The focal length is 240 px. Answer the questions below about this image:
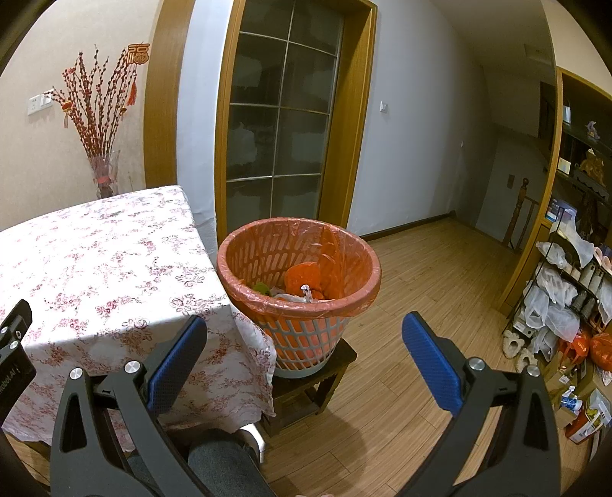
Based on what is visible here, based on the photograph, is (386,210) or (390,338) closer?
(390,338)

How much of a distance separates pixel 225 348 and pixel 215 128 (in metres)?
1.059

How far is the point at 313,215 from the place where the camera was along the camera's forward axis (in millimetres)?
2057

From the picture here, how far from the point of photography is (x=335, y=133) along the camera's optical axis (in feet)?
5.469

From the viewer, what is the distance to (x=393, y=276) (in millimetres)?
1726

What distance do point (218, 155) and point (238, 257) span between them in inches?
32.85

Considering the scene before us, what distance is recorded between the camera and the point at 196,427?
13.60 inches

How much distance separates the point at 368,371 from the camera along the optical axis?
98.6 centimetres

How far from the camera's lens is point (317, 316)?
11.56 inches

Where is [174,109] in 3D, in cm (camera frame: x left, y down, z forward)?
(59.1, -63.1, 81.2)

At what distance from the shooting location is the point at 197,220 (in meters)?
1.171

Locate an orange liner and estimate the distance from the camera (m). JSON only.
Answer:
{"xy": [298, 268], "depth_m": 0.500}

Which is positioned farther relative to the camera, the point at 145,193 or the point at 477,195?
the point at 477,195

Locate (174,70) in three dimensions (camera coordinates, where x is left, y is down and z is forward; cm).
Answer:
(58.5, -79.4, 70.7)

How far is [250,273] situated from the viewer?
0.501m

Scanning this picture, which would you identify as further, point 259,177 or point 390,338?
point 259,177

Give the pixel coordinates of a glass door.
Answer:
(279, 126)

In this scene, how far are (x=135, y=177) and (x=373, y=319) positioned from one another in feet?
4.842

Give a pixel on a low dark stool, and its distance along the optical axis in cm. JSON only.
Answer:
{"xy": [306, 386], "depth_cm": 49.0}

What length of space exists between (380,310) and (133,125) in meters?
1.671
